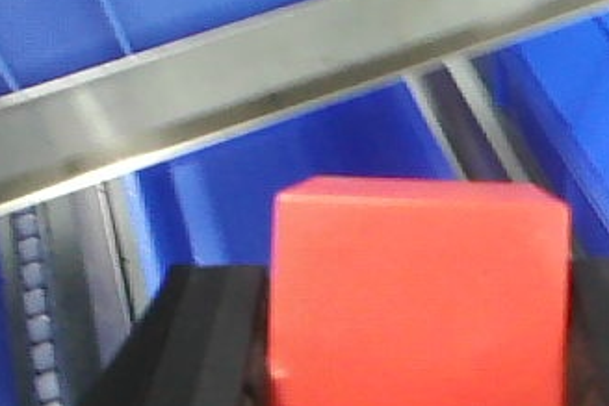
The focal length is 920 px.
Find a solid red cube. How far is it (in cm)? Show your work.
Pixel: (418, 314)
Edges: (270, 332), (564, 343)
Size in the image = √((564 − 270)² + (343 − 332)²) = 294 px
True size ≈ 3.3 cm
Distance = focal length × true size / size in the image = 920 × 3.3 / 294 = 10.3 cm
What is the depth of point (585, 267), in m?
0.11
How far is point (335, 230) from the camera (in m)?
0.10
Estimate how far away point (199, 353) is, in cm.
9.5
